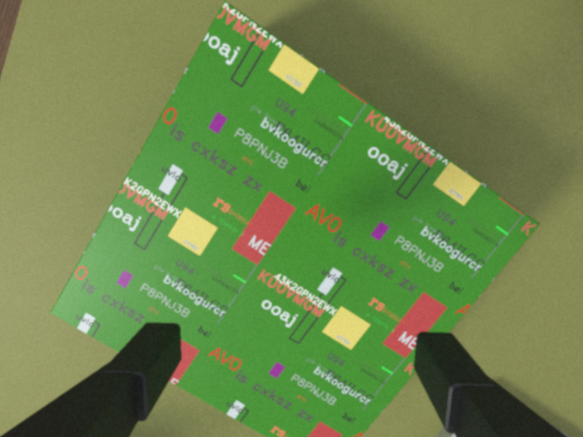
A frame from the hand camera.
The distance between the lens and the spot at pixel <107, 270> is 17.3 cm.
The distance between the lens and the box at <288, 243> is 16.7 cm.
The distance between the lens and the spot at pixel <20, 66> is 20.8 cm.
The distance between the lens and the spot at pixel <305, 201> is 16.3 cm.
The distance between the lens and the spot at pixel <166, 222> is 16.7 cm.
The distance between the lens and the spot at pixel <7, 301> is 24.0 cm.
